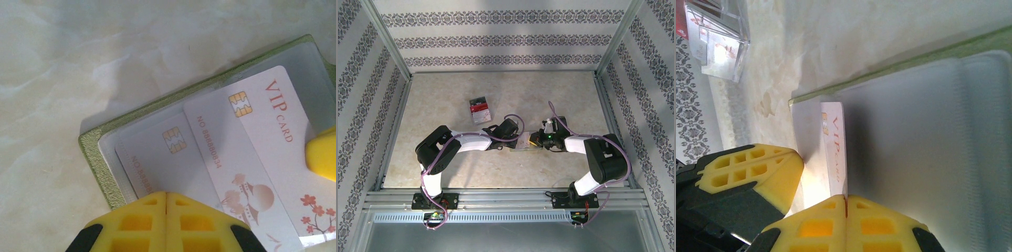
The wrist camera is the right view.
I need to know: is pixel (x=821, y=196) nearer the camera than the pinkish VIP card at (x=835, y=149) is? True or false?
False.
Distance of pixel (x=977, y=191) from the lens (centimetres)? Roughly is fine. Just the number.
7
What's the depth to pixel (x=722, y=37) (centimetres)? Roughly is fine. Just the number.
23
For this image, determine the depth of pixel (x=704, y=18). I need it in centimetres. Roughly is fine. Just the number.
22
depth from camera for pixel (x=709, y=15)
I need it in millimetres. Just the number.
218
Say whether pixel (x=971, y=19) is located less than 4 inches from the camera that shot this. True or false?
True.
